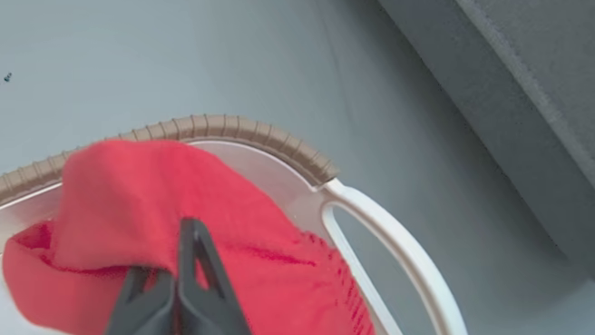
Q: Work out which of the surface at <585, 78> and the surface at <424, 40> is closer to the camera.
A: The surface at <585, 78>.
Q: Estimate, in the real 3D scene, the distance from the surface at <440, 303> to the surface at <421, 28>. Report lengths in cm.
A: ~27.4 centimeters.
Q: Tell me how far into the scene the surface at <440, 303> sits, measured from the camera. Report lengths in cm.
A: ~19.0 centimeters.
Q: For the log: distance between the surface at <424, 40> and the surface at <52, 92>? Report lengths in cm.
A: ~30.9 centimeters.
